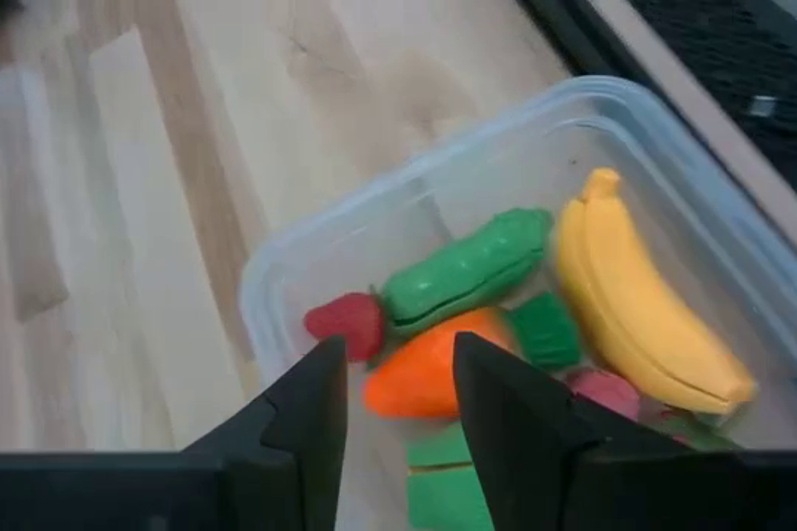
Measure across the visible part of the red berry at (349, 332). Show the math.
True span: about 3.0 cm
Endpoints: (333, 298), (362, 360)
Span in pixels = sqrt((362 - 333)^2 + (360 - 298)^2) = 68 px
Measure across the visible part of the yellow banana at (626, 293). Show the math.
True span: about 9.2 cm
Endpoints: (567, 204), (706, 412)
Span in pixels = sqrt((706 - 567)^2 + (412 - 204)^2) = 250 px
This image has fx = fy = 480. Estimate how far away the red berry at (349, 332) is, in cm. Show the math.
Distance = focal length * true span / span in pixels = 480 * 3.0 / 68 = 21.2 cm
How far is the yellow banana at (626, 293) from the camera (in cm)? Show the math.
Distance = focal length * true span / span in pixels = 480 * 9.2 / 250 = 17.7 cm
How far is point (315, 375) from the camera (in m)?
0.08
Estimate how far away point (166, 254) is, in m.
0.29
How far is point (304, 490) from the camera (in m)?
0.06
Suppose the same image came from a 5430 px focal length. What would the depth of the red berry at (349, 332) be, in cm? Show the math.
Distance = focal length * true span / span in pixels = 5430 * 3.0 / 68 = 239.6 cm
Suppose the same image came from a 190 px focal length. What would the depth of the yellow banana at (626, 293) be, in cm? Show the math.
Distance = focal length * true span / span in pixels = 190 * 9.2 / 250 = 7.0 cm
